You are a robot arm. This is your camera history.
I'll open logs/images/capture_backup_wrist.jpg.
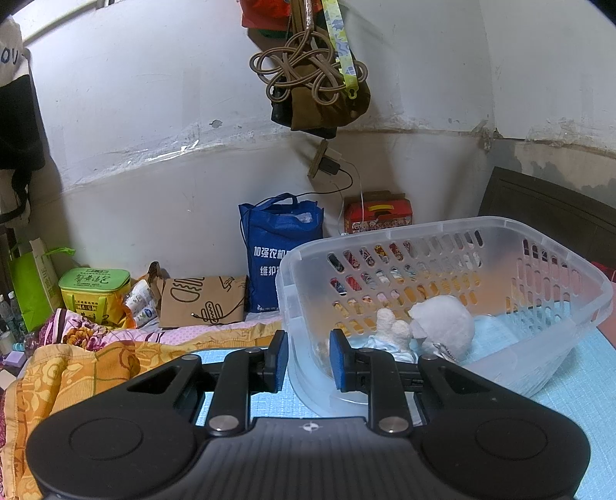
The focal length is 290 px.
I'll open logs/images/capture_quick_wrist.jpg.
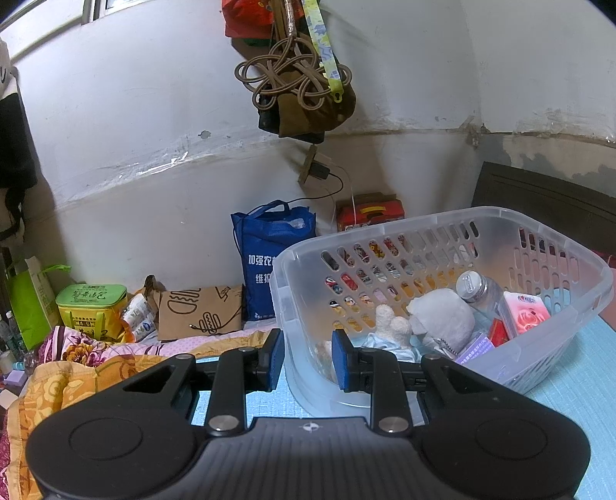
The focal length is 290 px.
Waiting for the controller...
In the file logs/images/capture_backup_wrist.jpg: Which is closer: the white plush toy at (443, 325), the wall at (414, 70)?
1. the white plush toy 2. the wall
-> 1.
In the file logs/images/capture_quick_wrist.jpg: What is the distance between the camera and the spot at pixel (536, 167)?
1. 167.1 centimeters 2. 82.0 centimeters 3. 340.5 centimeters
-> 2.
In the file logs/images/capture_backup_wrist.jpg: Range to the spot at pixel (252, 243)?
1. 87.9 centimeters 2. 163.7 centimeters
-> 1.
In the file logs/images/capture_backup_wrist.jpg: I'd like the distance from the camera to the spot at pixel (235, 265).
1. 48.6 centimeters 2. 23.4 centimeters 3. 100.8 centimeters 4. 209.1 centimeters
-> 3.
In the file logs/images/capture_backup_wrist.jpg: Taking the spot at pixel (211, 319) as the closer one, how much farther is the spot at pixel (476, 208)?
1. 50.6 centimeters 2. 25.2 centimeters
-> 2.
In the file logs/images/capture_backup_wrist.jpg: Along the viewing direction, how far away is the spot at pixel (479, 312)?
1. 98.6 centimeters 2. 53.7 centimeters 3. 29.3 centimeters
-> 3.
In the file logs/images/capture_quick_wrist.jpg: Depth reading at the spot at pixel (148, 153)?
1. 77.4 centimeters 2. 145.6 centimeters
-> 1.
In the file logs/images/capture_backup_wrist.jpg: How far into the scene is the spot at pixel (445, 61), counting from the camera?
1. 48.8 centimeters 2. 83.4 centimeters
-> 2.
